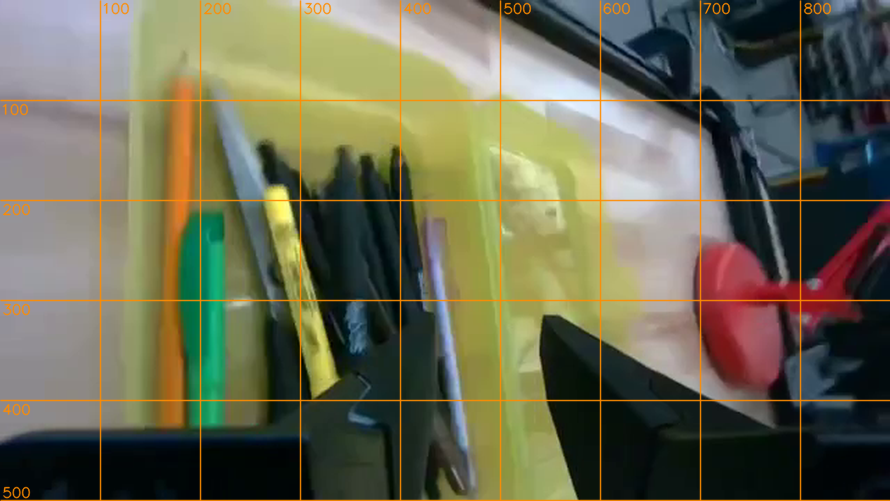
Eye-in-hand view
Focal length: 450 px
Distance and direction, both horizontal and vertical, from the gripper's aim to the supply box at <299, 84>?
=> Left: 3.0 in and up: 2.3 in.
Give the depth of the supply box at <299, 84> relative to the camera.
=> ~7.6 in.
